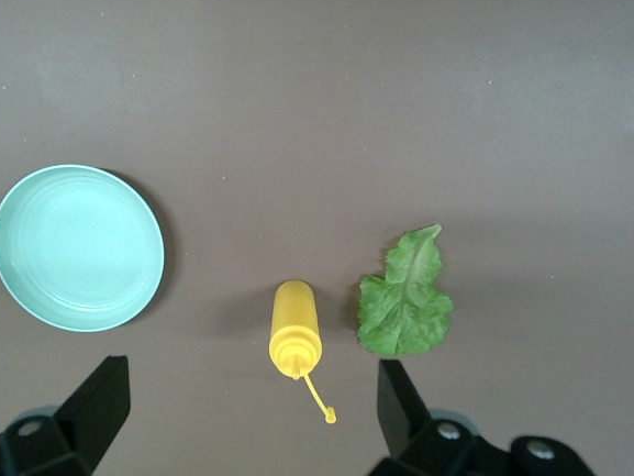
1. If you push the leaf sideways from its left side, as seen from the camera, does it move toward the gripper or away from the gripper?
away from the gripper
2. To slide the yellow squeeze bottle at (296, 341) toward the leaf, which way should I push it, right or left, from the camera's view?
right
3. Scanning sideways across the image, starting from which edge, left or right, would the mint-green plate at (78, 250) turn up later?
right
